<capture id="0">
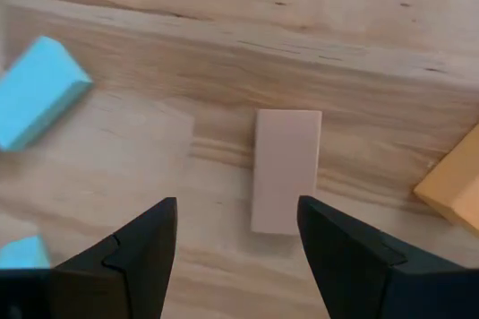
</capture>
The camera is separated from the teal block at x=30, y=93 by 6.1in.
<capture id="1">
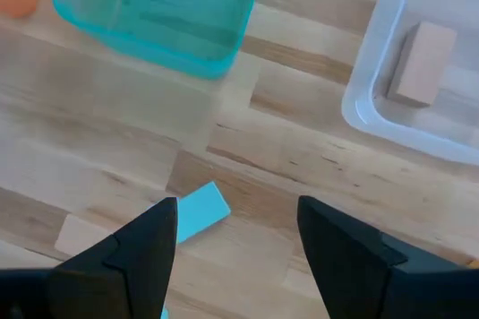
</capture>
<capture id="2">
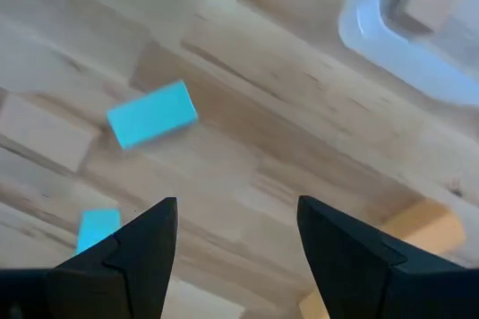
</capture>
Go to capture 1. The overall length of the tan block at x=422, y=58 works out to 2.5in.
